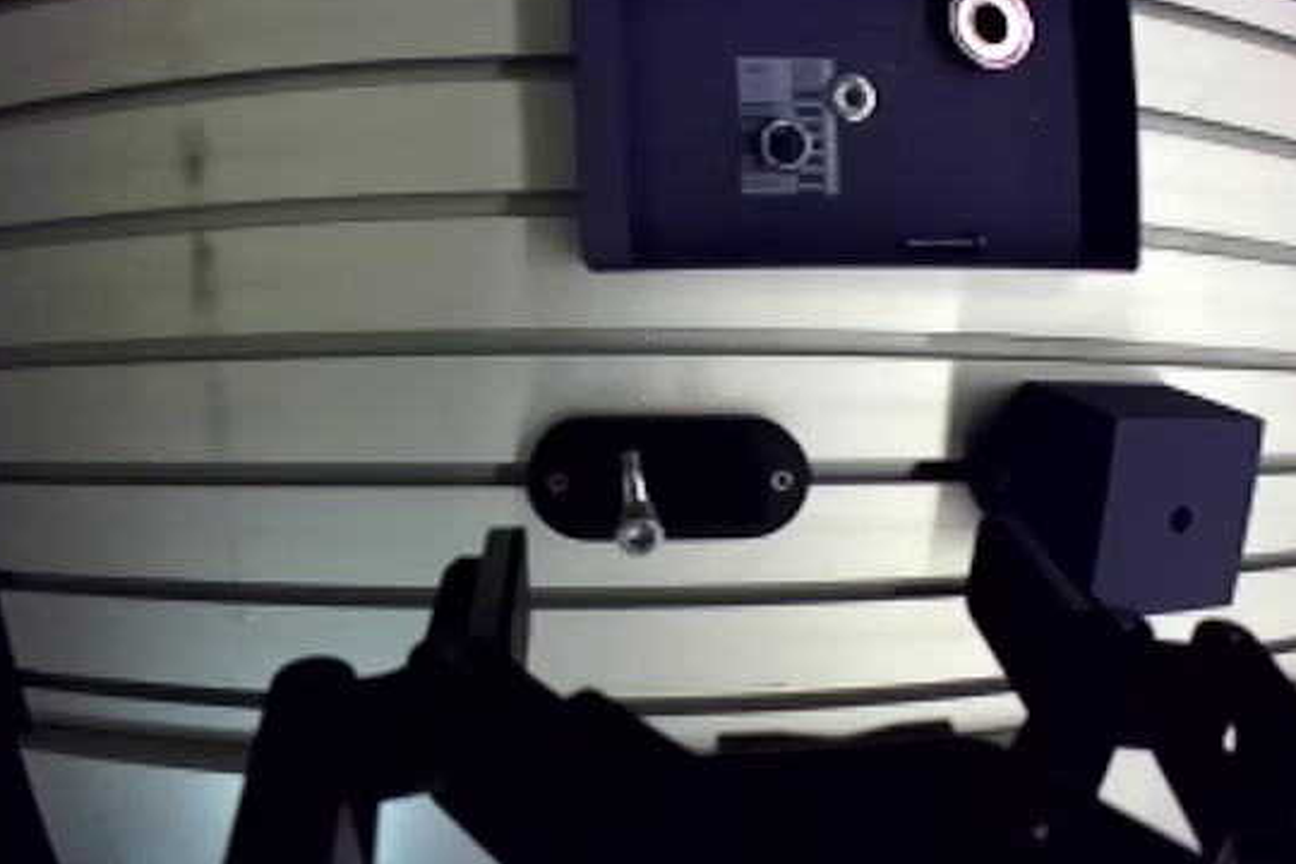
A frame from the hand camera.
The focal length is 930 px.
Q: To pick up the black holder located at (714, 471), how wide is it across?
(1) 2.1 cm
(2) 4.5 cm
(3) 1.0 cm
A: 2
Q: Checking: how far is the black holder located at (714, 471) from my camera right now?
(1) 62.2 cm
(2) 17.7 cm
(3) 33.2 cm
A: 3
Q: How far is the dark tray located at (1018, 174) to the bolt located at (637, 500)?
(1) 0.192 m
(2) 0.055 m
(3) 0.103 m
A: 1
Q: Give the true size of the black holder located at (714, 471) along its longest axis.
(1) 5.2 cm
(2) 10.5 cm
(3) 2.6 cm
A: 2
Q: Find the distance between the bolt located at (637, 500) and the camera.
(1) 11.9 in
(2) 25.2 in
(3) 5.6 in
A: 1
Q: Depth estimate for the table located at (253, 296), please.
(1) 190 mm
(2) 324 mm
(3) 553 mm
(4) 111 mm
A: 2
